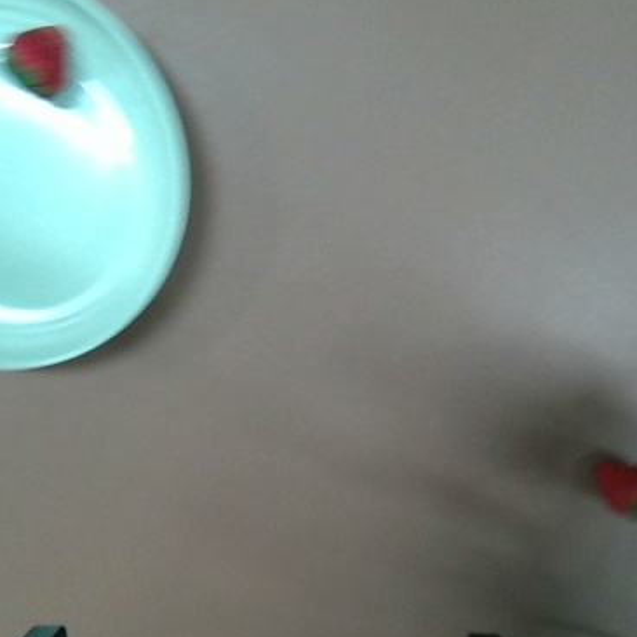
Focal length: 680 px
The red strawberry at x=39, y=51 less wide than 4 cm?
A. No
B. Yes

B. Yes

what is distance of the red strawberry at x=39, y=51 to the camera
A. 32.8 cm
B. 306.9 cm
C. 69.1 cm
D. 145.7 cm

A. 32.8 cm

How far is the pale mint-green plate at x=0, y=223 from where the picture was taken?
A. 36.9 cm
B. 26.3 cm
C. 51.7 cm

A. 36.9 cm

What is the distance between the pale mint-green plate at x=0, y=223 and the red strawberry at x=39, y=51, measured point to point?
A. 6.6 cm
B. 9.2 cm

B. 9.2 cm

